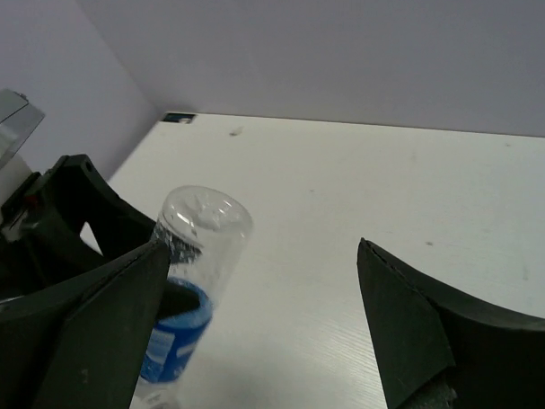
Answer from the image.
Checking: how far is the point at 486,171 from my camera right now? 50.6 centimeters, roughly.
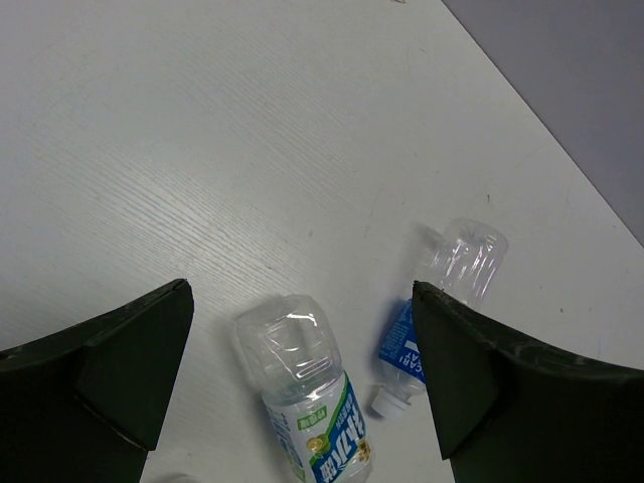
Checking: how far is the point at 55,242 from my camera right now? 27.8 centimeters, roughly.
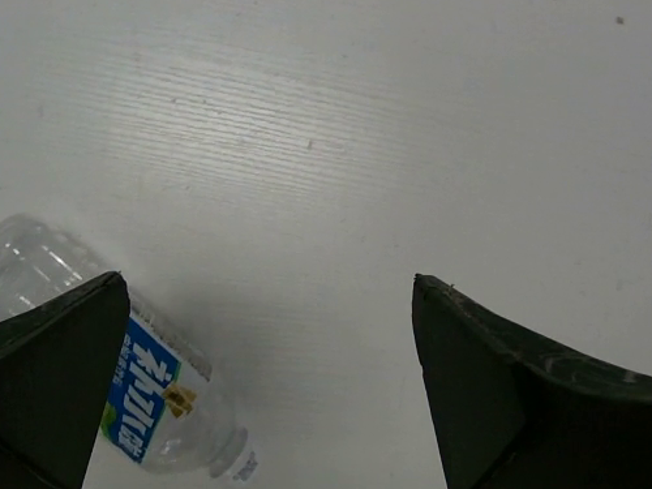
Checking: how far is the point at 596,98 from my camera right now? 38.4 centimeters, roughly.
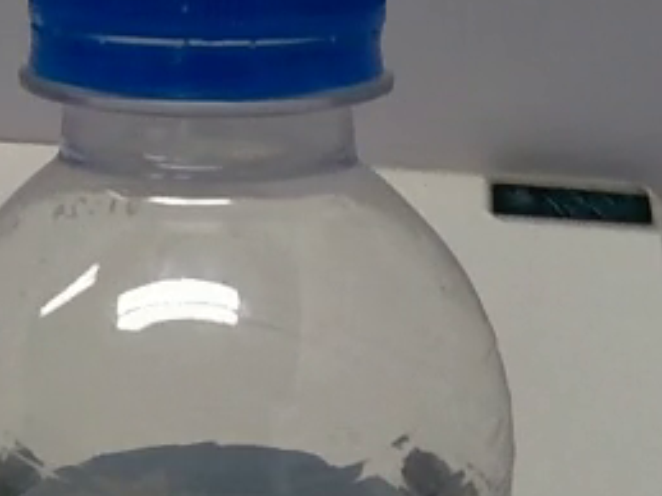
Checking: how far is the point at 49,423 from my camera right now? 8.0 centimeters, roughly.
